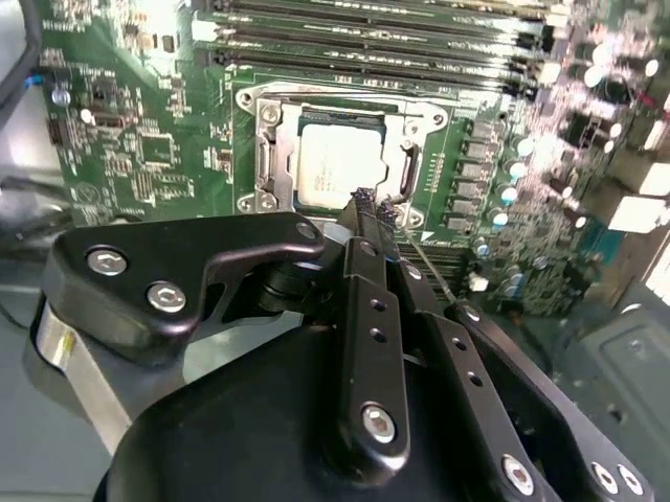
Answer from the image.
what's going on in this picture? a black robotic gripper is reaching over a green circuit board toward a square metal chip in a silver frame.
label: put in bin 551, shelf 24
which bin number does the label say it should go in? bin 551
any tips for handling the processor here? hold it gently by its edges
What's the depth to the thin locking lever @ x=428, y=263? 0.240 meters
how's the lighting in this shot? bright, with some glare and blown-out highlights
